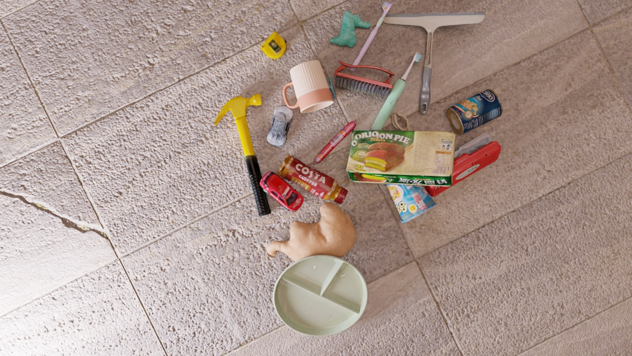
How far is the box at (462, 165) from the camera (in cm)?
111.6
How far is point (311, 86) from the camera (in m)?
1.068
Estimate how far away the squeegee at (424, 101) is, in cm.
113.3
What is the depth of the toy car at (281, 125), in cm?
112.7
